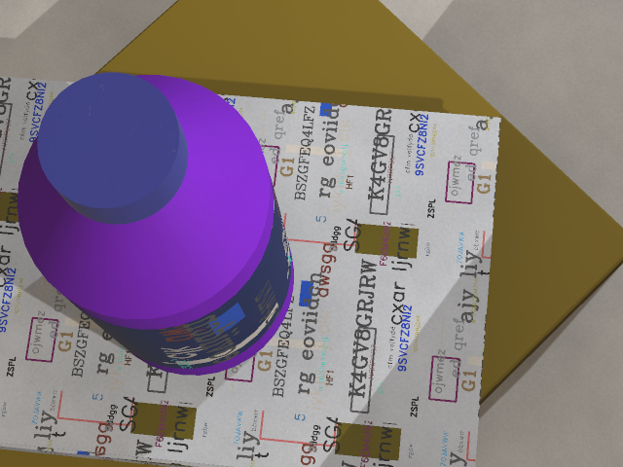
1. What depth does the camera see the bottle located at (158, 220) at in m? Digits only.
0.284
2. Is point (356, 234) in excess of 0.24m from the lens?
Yes.
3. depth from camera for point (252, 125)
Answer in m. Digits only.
0.414
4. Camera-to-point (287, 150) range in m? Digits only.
0.411
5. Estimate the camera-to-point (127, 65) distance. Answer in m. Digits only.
0.440
